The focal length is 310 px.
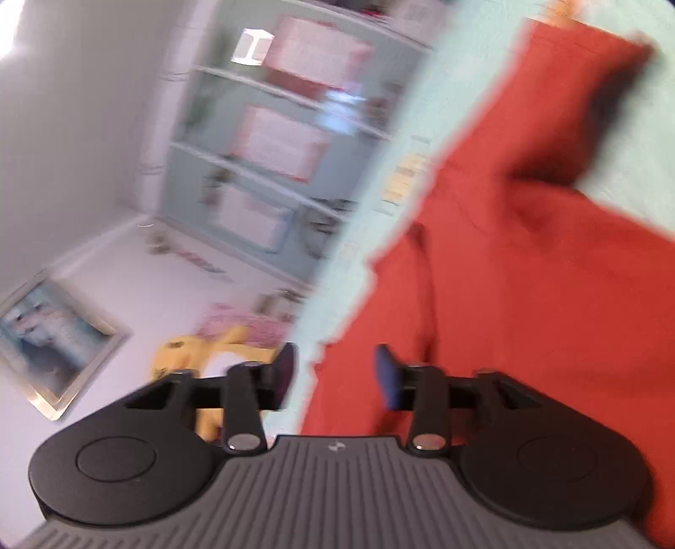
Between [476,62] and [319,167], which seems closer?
[476,62]

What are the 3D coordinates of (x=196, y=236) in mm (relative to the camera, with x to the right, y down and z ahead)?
(-1187, -334, 2413)

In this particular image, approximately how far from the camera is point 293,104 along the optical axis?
1902 millimetres

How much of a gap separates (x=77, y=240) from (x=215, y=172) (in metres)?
1.198

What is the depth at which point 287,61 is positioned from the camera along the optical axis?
5.678ft

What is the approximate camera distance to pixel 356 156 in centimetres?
204.8

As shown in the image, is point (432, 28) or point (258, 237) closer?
point (432, 28)

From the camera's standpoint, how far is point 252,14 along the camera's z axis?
154.7 cm

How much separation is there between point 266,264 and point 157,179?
4.022 ft

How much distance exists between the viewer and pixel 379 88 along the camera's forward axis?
1.767 meters

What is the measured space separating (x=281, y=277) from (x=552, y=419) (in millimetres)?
2578

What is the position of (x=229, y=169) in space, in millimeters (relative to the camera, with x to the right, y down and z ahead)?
(-836, -812, 2196)

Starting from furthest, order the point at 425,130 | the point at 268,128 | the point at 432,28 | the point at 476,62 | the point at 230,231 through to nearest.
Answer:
the point at 230,231 > the point at 268,128 > the point at 432,28 > the point at 425,130 > the point at 476,62

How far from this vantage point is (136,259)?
188.1 centimetres

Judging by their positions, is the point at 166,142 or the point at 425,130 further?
the point at 166,142

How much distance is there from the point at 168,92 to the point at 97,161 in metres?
0.851

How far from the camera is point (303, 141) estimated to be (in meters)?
2.037

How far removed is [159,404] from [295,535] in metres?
0.055

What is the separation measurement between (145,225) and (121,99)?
109.9 cm

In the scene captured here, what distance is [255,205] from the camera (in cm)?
231.8

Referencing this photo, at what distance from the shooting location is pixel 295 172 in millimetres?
2163

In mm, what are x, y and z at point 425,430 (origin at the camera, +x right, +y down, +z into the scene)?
(19, 34, 61)

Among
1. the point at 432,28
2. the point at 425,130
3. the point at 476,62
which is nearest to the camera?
the point at 476,62
